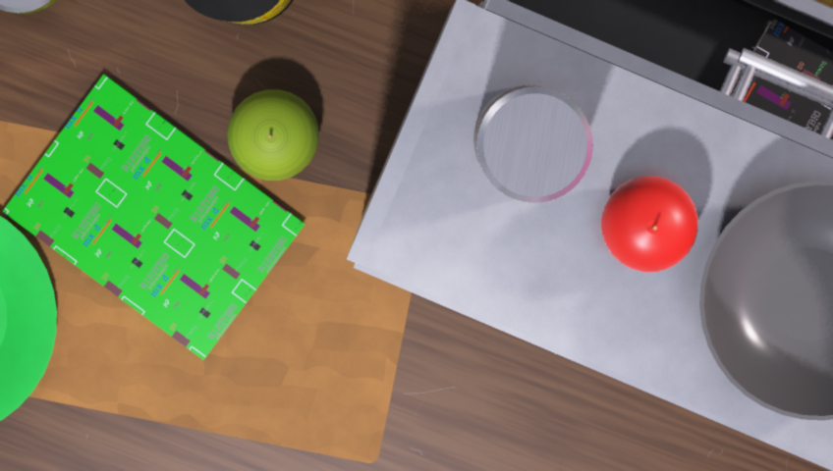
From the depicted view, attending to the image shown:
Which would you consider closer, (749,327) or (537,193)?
(537,193)

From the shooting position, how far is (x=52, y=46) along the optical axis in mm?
2098

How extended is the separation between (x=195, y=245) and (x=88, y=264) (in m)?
0.092

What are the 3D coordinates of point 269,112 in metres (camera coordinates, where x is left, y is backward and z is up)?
(0.121, -2.036, 0.101)

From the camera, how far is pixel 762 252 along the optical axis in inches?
66.36

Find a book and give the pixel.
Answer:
(153, 217)

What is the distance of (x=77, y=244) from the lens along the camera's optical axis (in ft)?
6.891

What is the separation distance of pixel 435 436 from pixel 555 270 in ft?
1.514

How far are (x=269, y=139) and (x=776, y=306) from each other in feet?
1.700

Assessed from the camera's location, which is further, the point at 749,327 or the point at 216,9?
the point at 216,9

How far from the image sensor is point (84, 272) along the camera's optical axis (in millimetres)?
2103

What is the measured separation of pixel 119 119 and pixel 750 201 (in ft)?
2.071

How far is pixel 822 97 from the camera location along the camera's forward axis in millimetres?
1728

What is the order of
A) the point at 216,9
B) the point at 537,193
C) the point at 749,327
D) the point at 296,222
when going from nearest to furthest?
the point at 537,193, the point at 749,327, the point at 216,9, the point at 296,222

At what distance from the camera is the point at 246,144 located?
2.039 metres

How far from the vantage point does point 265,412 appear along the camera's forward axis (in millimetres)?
2121

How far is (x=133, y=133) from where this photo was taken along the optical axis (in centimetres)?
209.4

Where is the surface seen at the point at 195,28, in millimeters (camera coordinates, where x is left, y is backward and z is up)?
(187, -2097, 175)
